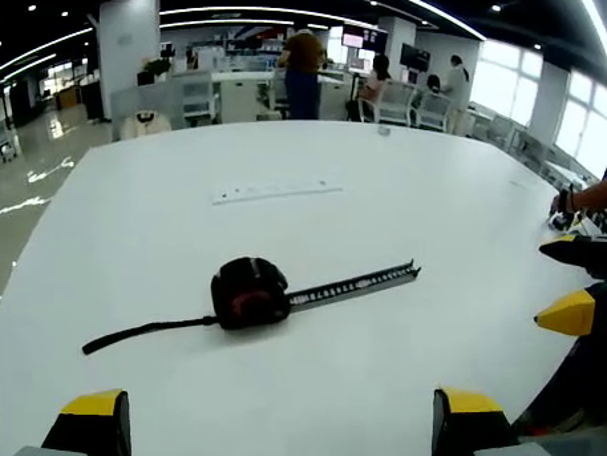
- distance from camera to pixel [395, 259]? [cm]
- Approximately 45.5 cm.
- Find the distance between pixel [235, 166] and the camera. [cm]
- Approximately 69.3 cm.
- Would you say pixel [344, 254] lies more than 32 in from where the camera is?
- No.
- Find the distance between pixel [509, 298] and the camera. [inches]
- Approximately 15.9 in.
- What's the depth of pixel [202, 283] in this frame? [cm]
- Approximately 37.1 cm.
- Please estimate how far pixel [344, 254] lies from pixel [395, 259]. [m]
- Approximately 0.088 m.
